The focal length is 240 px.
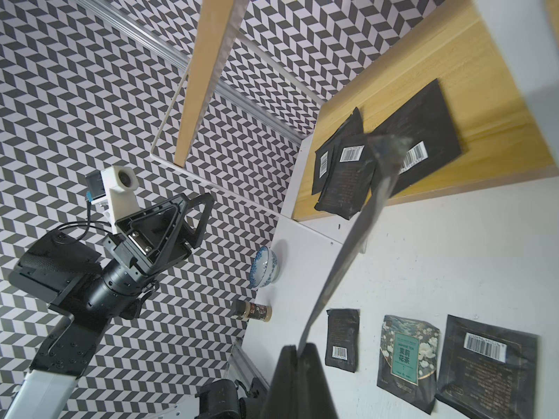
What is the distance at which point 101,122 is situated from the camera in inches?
25.06

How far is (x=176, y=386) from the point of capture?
26.06 inches

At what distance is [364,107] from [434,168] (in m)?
0.125

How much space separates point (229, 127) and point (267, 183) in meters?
0.217

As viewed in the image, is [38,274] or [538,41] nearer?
[538,41]

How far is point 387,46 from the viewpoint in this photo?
49.3 cm

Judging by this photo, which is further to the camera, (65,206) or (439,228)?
(65,206)

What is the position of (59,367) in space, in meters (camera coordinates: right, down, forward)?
(-0.289, 0.193, 0.299)

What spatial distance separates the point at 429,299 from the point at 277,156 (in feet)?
2.173

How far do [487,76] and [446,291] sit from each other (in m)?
0.222

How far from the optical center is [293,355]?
7.8 cm

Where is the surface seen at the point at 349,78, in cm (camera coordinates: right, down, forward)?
(17.6, -30.6, 59.7)

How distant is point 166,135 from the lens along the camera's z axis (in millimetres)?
697

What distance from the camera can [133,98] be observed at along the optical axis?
675 mm

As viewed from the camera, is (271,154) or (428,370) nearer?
(428,370)

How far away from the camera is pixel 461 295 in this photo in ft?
0.879

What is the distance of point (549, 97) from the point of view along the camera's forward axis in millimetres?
84
